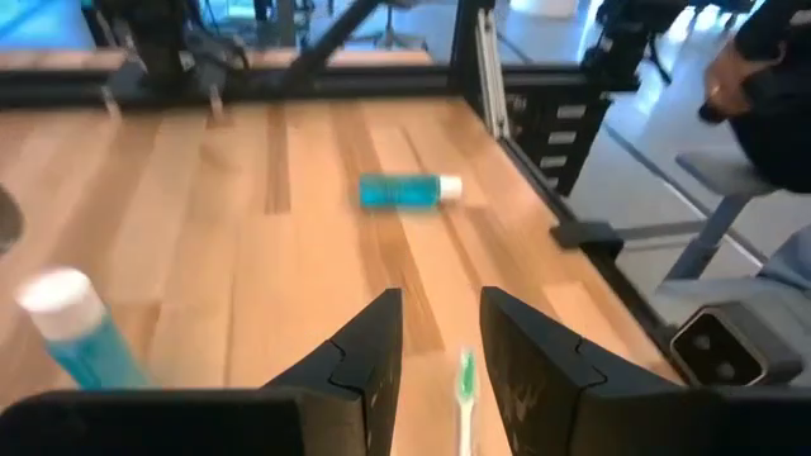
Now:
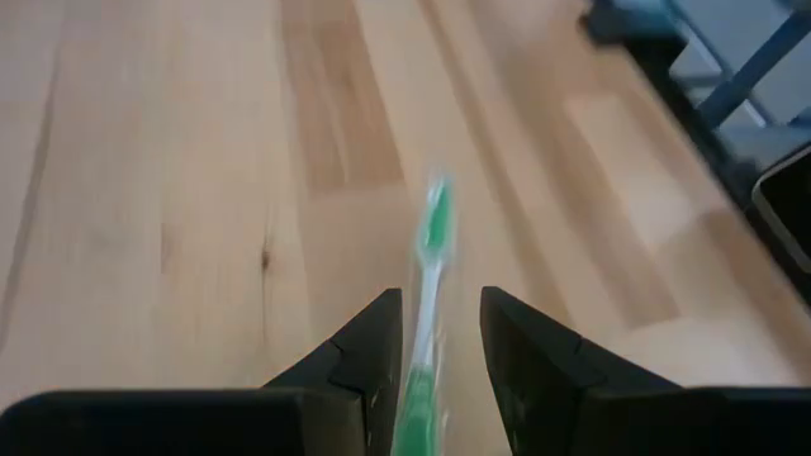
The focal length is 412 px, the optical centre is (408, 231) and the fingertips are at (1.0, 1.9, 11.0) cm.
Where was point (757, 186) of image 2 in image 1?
[672, 342]
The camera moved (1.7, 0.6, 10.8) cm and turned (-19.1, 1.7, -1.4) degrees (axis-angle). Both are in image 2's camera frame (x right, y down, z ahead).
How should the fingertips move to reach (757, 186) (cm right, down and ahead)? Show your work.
Match in image 1: (672, 342)
Lens distortion: small
With the camera's turn undone = (672, 342) rotated by (19.1, -1.7, 1.4) degrees = (645, 207)
Disparity in x = 645 − 757 = -112 px
Pixels from centre = 645 − 408 = 237 px
Depth = (focal length × move right − pixels from centre × move ahead) / disparity = (412 × 1.7 − 237 × 10.8) / (-112) = (700.4 − 2559.6) / (-112) = -1859.2 / (-112) = 16.6 cm
Right of the camera ≈ 14.3 cm
Down from the camera ≈ -1.8 cm
Offset = (right, down, depth) − fingertips = (14.3, -1.8, 16.6) − (1.0, 1.9, 11.0) = (13.3, -3.7, 5.6) cm
Would closing now pinch that exact spot? no
